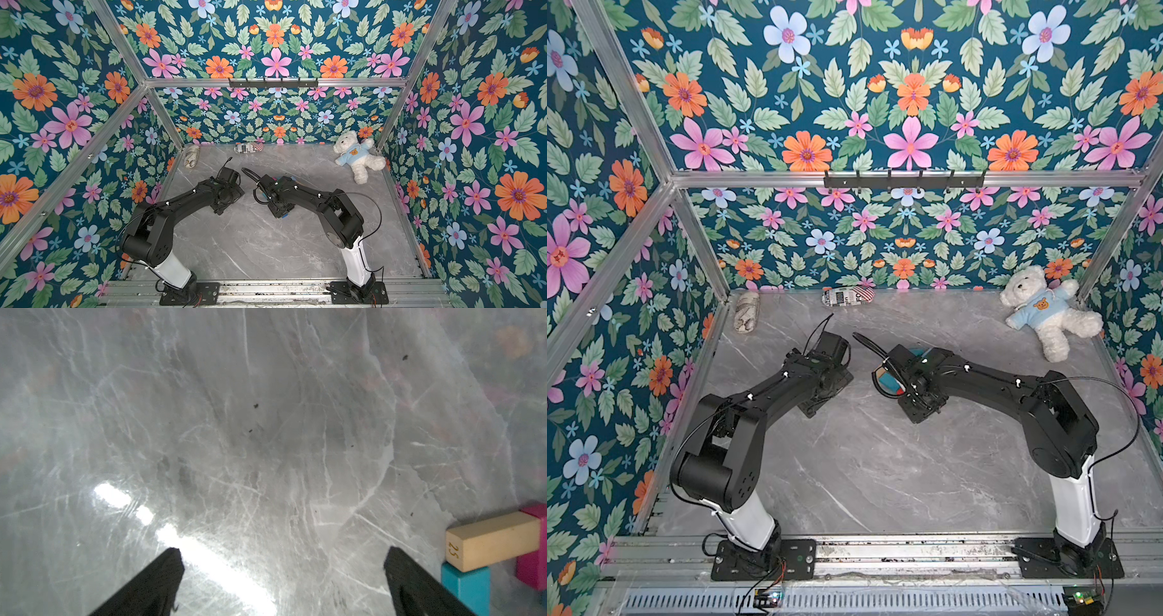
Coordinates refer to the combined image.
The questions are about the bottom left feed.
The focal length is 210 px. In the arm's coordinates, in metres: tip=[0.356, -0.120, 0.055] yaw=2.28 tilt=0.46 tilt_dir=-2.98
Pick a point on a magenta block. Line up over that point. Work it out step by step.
Magenta block: at (542, 546)
Where the gripper would land: (273, 516)
Offset right in the picture ≈ 0.212 m
Offset up in the picture ≈ -0.038 m
Picture right, in the arm's axes = (cos(yaw), sin(yaw)) = (cos(2.28), sin(2.28)) = (-0.651, 0.759)
Picture up, in the arm's axes = (-sin(yaw), cos(yaw)) = (-0.759, -0.651)
Move = offset right × picture right + offset up × picture up = 0.212 × (-0.651, 0.759) + (-0.038) × (-0.759, -0.651) = (-0.109, 0.186) m
New position = tip + move = (0.356, -0.120) + (-0.109, 0.186) = (0.247, 0.066) m
Length of the move = √((-0.109)² + 0.186²) = 0.216 m
Lined up before moving (within 0.02 m)? 0.216 ≥ 0.02, so no
